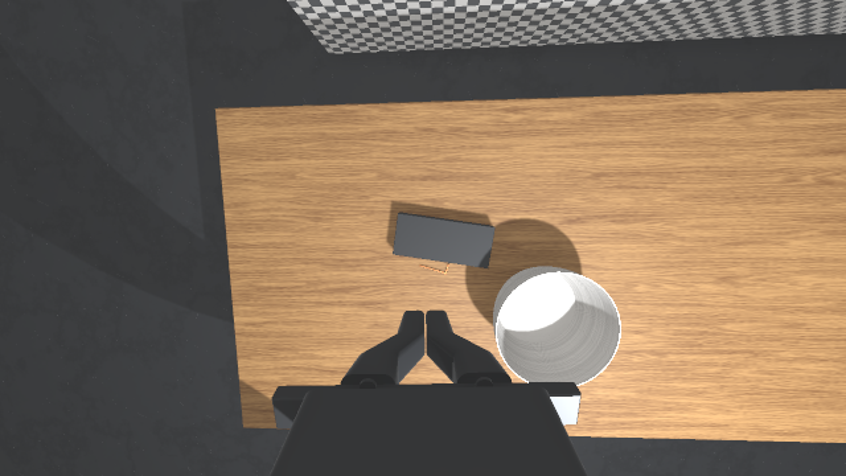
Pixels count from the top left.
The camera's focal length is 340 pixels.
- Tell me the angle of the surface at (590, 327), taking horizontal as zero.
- 78°
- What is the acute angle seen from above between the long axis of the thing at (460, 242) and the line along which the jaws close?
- 9°
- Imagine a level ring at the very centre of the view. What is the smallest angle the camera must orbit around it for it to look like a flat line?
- 82°
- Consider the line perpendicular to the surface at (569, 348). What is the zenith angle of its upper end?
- 76°
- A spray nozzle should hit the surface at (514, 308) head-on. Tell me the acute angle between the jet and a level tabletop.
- 90°
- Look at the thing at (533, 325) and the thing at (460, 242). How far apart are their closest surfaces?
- 3.2 cm
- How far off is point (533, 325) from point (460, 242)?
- 17.7 cm
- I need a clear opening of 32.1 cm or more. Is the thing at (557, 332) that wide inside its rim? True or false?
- false
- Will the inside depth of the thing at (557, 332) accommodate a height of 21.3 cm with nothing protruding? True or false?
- false
